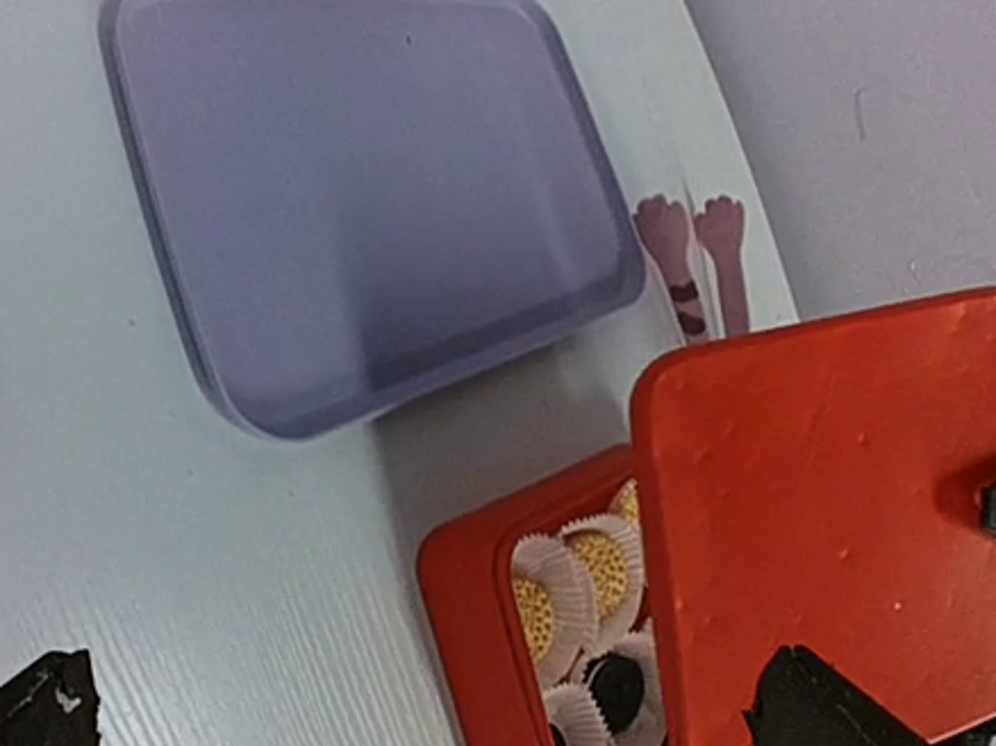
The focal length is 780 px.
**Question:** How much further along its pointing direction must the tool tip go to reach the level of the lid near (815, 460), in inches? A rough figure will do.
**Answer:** Roughly 6 in.

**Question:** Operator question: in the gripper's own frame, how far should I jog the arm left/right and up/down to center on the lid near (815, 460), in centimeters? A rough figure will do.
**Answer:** The gripper should go 14 cm to the right and 7 cm down.

